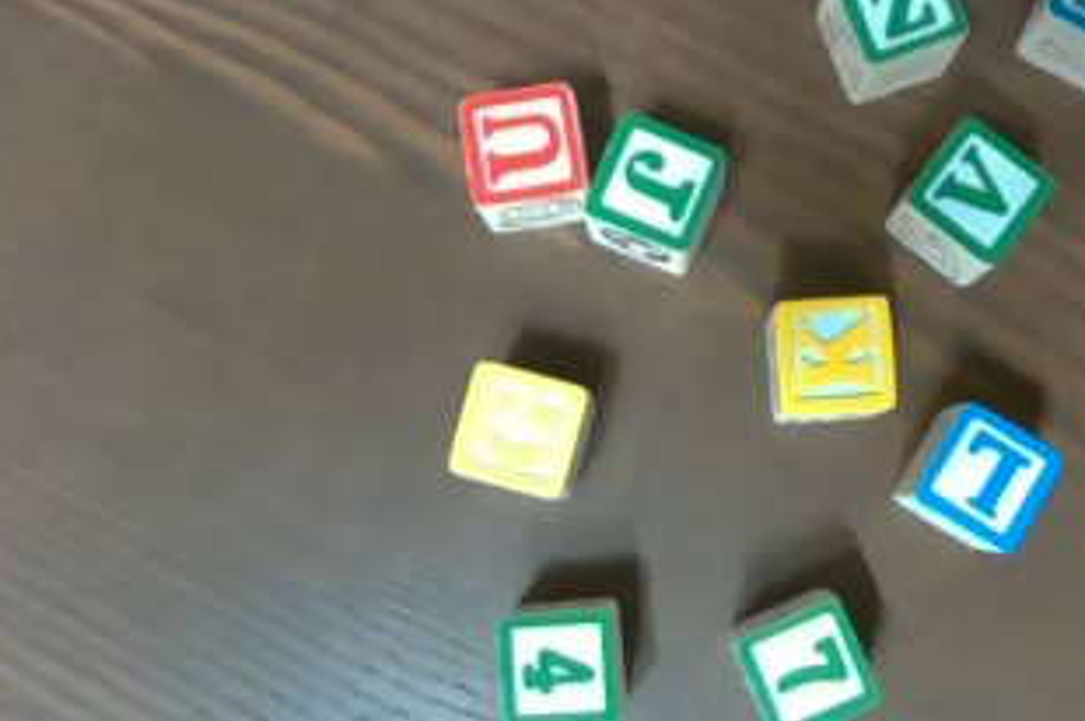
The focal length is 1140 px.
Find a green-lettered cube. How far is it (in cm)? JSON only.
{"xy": [561, 652], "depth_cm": 29.1}
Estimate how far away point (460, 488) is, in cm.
32.3
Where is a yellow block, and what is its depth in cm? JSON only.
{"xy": [523, 428], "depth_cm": 29.4}
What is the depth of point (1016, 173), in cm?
30.0
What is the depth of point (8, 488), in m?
0.32
